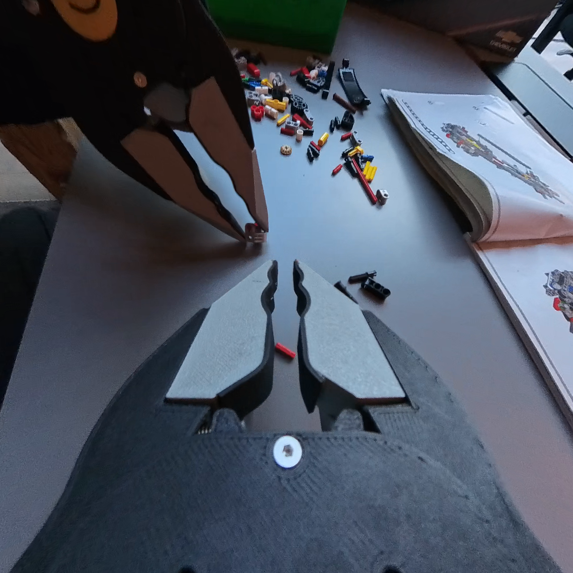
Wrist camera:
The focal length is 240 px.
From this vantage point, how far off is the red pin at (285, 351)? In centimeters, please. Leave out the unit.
17
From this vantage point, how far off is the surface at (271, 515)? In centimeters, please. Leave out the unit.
4
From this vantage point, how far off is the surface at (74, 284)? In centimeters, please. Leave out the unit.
18
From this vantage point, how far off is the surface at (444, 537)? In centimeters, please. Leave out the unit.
4
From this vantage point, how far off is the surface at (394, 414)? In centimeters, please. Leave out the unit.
6
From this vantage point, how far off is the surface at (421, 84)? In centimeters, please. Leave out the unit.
37
